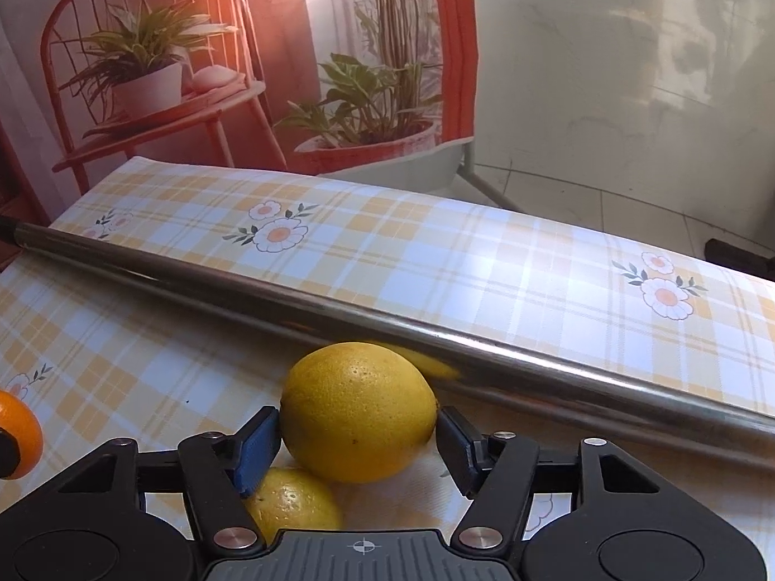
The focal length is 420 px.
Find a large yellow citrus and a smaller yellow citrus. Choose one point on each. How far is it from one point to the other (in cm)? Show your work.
Large yellow citrus: pixel (359, 411), depth ≈ 12.9 cm
Smaller yellow citrus: pixel (295, 503), depth ≈ 12.6 cm
Offset across the image ≈ 3.8 cm
Depth offset = 12.9 − 12.6 = 0.3 cm
Total distance = √(offset across the image² + depth offset²) = √(3.8² + 0.3²) = 3.8 cm
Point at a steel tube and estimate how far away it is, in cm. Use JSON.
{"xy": [490, 353], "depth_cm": 17.1}
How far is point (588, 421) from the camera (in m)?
0.157
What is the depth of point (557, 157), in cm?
107.9
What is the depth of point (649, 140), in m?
0.896
